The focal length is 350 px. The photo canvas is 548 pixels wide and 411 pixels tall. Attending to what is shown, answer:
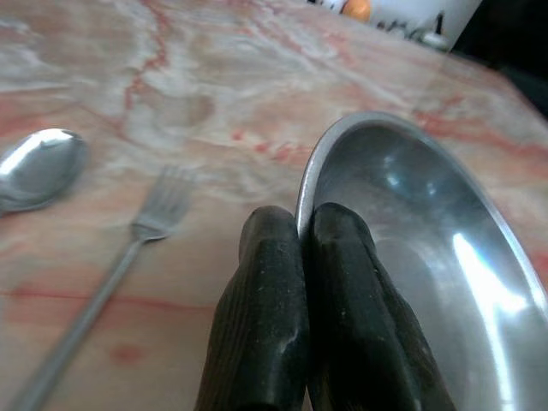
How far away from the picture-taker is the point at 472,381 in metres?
0.162

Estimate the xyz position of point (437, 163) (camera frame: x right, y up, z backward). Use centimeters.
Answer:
(8.5, 2.1, -18.0)

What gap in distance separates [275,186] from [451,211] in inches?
4.78

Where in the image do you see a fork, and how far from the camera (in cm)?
[104,283], 16.6 cm

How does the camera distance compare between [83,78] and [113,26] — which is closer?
[83,78]

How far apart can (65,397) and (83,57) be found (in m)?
0.297

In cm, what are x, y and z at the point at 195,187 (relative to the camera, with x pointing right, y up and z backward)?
(-5.5, 1.1, -23.5)

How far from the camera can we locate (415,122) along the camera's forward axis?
424mm

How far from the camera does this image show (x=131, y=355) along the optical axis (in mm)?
147

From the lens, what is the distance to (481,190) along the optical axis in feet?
0.614

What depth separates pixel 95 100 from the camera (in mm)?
273

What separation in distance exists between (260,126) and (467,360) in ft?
0.772

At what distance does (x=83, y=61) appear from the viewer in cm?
31.2

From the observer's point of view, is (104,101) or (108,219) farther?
(104,101)

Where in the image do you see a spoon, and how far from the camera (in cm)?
[38, 167], 19.2 cm

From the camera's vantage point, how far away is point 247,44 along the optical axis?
1.486 feet

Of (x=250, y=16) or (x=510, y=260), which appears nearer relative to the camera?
(x=510, y=260)

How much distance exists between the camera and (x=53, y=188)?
19.3 cm

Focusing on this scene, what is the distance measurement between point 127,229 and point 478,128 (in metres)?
0.478
